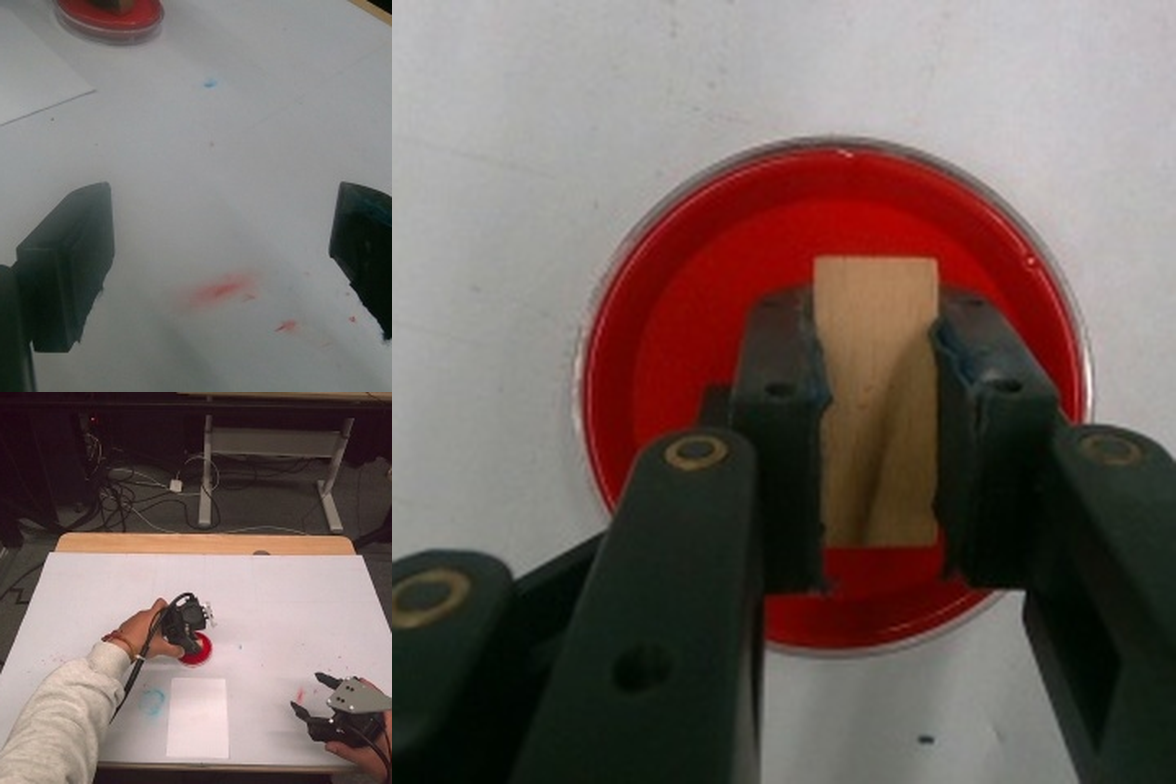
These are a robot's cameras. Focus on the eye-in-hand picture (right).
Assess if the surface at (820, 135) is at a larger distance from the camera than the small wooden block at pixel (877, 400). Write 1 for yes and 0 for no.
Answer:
1
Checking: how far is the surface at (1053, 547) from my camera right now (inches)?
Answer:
Around 3.0 in
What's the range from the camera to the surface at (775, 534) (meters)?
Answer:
Around 0.081 m
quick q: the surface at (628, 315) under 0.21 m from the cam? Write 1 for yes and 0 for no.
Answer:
1
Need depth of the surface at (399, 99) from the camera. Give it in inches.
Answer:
Around 4.8 in
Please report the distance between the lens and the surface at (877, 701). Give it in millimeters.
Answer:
Around 123 mm
